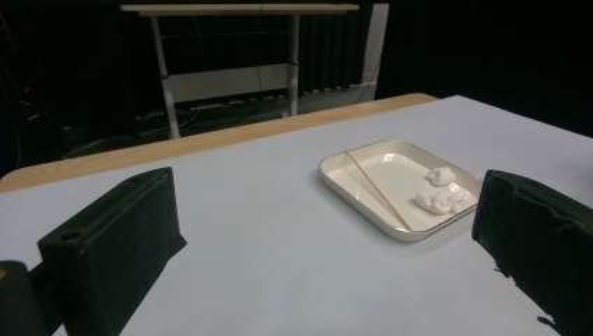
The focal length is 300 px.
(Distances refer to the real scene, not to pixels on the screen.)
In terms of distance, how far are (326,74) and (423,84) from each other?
136.5 cm

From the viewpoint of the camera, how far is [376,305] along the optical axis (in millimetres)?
224

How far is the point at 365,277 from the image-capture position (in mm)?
246

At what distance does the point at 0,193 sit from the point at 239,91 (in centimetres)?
155.6

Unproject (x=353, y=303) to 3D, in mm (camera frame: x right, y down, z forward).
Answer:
(42, 100, 226)

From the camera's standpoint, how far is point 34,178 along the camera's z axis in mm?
384

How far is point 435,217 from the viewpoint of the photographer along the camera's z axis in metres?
0.310

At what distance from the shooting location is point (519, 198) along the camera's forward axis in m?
0.069

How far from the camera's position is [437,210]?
31.3 centimetres

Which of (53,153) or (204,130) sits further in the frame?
(204,130)

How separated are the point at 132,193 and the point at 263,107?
7.304 ft

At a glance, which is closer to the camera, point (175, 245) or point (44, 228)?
point (175, 245)

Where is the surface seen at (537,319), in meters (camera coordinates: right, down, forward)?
(0.175, 0.110, 0.219)

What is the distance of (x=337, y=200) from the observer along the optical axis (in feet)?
1.087

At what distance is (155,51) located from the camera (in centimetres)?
146.3

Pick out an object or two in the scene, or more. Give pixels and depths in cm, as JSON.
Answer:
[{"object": "thin wooden stick", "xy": [375, 185], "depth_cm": 35.7}]

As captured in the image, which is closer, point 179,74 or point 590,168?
point 590,168

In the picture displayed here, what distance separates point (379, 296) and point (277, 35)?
1911mm
